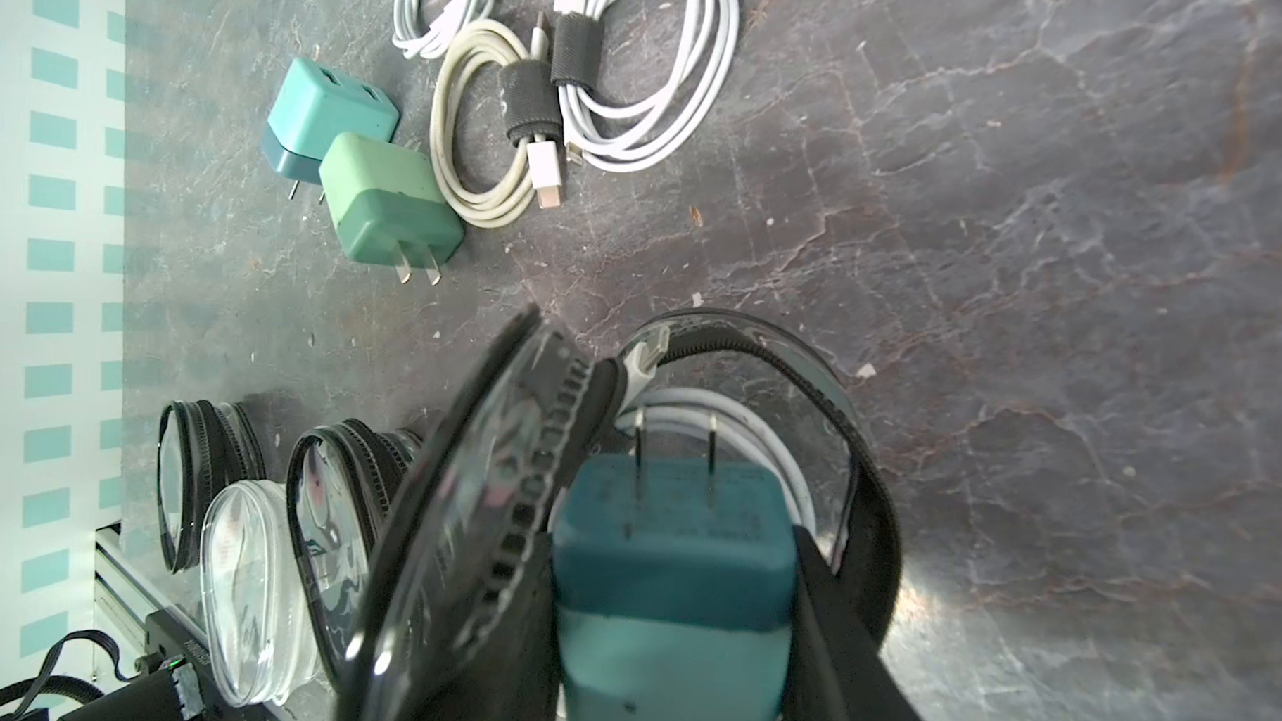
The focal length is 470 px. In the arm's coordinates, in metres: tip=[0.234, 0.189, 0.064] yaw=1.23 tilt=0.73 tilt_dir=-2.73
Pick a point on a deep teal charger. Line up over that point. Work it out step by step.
Deep teal charger: pixel (674, 553)
Going straight down, the gripper lands at: (661, 572)
Offset right in the image ≈ 0.011 m
Offset up in the image ≈ 0.013 m
Image right, in the arm's axes = (cos(yaw), sin(yaw)) = (cos(1.23), sin(1.23)) = (0.334, 0.942)
Image up, in the arm's axes = (-sin(yaw), cos(yaw)) = (-0.942, 0.334)
Move = offset right * image right + offset up * image up = 0.011 * (0.334, 0.942) + 0.013 * (-0.942, 0.334) = (-0.009, 0.015) m
Target = tip + move = (0.234, 0.189) + (-0.009, 0.015) = (0.225, 0.204) m
Length of the move = sqrt((-0.009)^2 + 0.015^2) = 0.017 m
Lined up already (within 0.02 m)? 0.017 < 0.02, so yes
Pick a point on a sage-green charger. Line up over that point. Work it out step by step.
Sage-green charger: pixel (385, 209)
Going straight down, the gripper lands at: (661, 572)
Offset right in the image ≈ -0.132 m
Offset up in the image ≈ 0.087 m
Image right, in the arm's axes = (cos(yaw), sin(yaw)) = (cos(1.23), sin(1.23)) = (0.334, 0.942)
Image up, in the arm's axes = (-sin(yaw), cos(yaw)) = (-0.942, 0.334)
Move = offset right * image right + offset up * image up = -0.132 * (0.334, 0.942) + 0.087 * (-0.942, 0.334) = (-0.126, -0.095) m
Target = tip + move = (0.234, 0.189) + (-0.126, -0.095) = (0.108, 0.094) m
Length of the move = sqrt((-0.126)^2 + (-0.095)^2) = 0.158 m
Lined up already (within 0.02 m)? 0.158 >= 0.02, so no
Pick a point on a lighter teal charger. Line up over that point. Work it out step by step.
Lighter teal charger: pixel (328, 106)
Going straight down, the gripper lands at: (661, 572)
Offset right in the image ≈ -0.180 m
Offset up in the image ≈ 0.134 m
Image right, in the arm's axes = (cos(yaw), sin(yaw)) = (cos(1.23), sin(1.23)) = (0.334, 0.942)
Image up, in the arm's axes = (-sin(yaw), cos(yaw)) = (-0.942, 0.334)
Move = offset right * image right + offset up * image up = -0.180 * (0.334, 0.942) + 0.134 * (-0.942, 0.334) = (-0.186, -0.125) m
Target = tip + move = (0.234, 0.189) + (-0.186, -0.125) = (0.048, 0.064) m
Length of the move = sqrt((-0.186)^2 + (-0.125)^2) = 0.224 m
Lined up already (within 0.02 m)? 0.224 >= 0.02, so no
